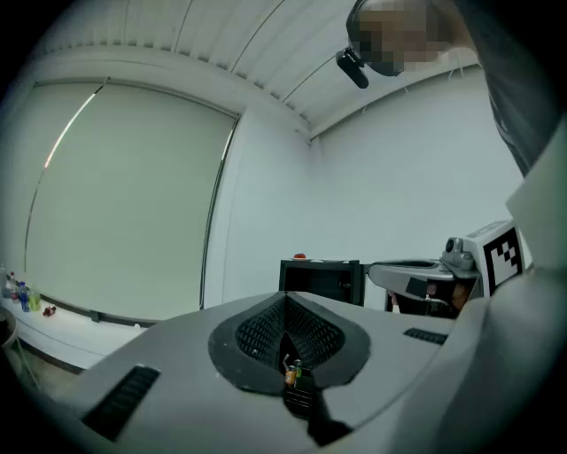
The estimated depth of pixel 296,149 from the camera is 1.488 meters.
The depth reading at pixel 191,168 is 0.885 meters.
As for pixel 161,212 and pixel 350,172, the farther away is pixel 350,172.
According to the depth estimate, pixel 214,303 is 0.721 meters from the camera.
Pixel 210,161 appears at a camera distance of 0.986 meters.
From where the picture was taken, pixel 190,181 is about 0.871 meters away.
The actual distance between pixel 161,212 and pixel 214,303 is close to 0.713 meters.
